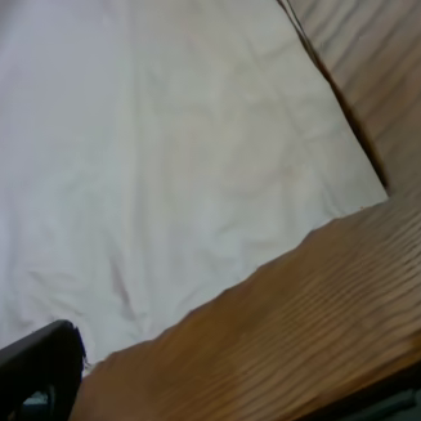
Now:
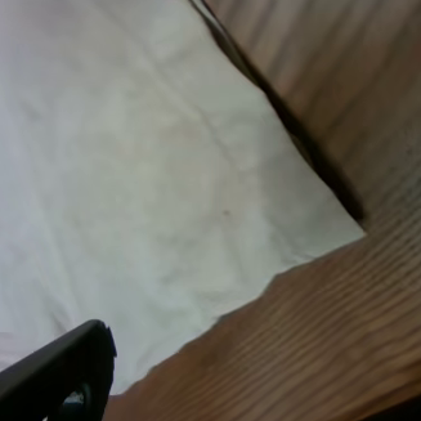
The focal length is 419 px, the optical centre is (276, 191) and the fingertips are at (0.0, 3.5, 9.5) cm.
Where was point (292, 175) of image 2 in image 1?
[344, 144]
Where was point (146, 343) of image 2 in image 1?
[191, 286]
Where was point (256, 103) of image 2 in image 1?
[324, 90]
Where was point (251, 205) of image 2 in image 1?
[309, 166]
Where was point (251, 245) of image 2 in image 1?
[302, 198]
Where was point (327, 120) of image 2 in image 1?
[368, 109]
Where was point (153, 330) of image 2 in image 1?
[200, 274]
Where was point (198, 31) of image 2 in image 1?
[292, 37]
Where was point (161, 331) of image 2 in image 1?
[207, 275]
